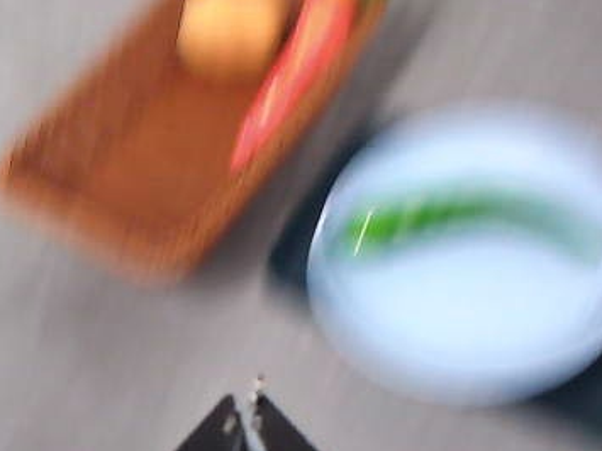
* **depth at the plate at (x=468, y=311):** 49.1 cm.
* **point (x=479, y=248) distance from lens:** 52.0 cm.
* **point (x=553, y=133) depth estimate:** 58.4 cm.
